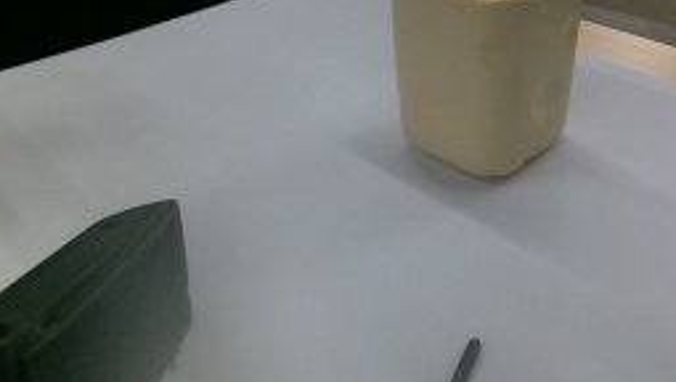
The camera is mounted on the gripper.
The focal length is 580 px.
[request] Estimate the camera's range to pixel column 149, row 218.
(A) 12.9cm
(B) 19.8cm
(C) 8.4cm
[reply] (C) 8.4cm
[request] Distance to pixel column 608, row 104 exceeds distance to pixel column 552, row 237 by how much?
(A) 4.1cm
(B) 18.1cm
(C) 8.6cm
[reply] (C) 8.6cm
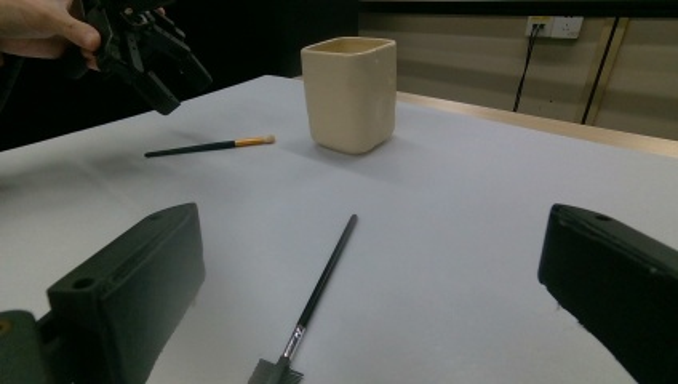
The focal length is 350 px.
[request] Estimate the camera's range to pixel column 346, row 364.
(A) 12.6cm
(B) 18.6cm
[reply] (B) 18.6cm
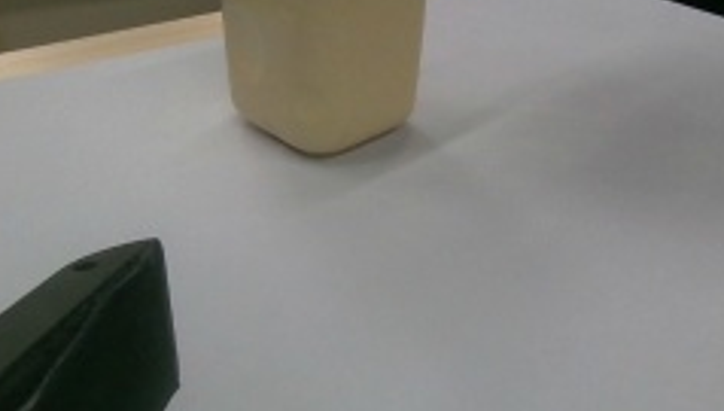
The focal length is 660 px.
[request] Estimate the camera's range to pixel column 692, row 242.
(A) 15.7cm
(B) 54.6cm
(C) 29.3cm
(D) 8.4cm
[reply] (C) 29.3cm
